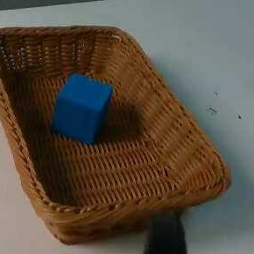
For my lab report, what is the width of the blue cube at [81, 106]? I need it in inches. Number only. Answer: 2
